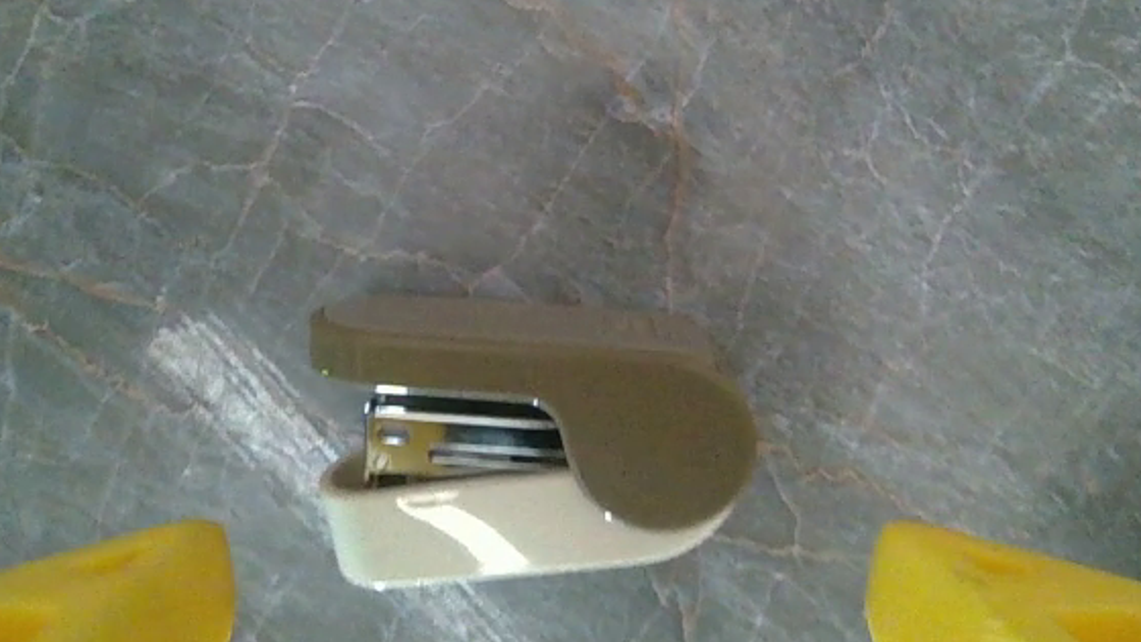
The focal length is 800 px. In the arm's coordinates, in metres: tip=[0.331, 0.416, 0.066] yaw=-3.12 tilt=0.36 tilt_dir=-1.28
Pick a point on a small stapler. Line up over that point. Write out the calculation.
Small stapler: at (547, 439)
Spot straight below the gripper: (564, 492)
Offset right in the image ≈ -0.003 m
Offset up in the image ≈ 0.007 m
Image right, in the arm's axes = (cos(yaw), sin(yaw)) = (cos(-3.12), sin(-3.12)) = (-1.000, -0.022)
Image up, in the arm's axes = (-sin(yaw), cos(yaw)) = (0.022, -1.000)
Move = offset right × image right + offset up × image up = -0.003 × (-1.000, -0.022) + 0.007 × (0.022, -1.000) = (0.003, -0.007) m
Goal = tip + move = (0.331, 0.416) + (0.003, -0.007) = (0.334, 0.409) m
Distance to move = √(0.003² + (-0.007)²) = 0.008 m
Lined up to begin with (within 0.02 m)? 0.008 < 0.02, so yes
